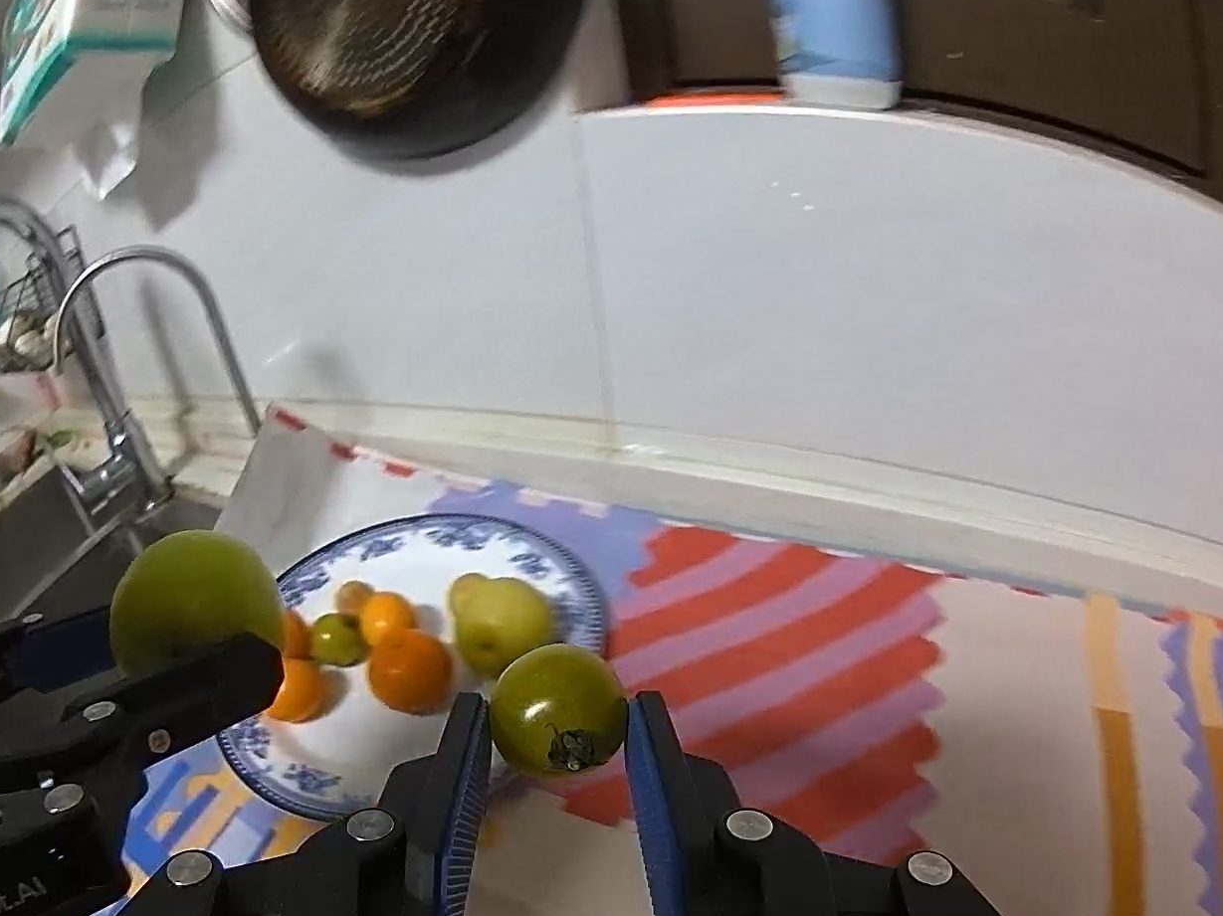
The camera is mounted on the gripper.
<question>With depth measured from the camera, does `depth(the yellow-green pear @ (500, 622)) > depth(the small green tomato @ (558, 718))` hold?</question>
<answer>yes</answer>
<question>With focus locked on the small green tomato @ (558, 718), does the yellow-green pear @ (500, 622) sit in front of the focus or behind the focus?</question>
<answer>behind the focus</answer>
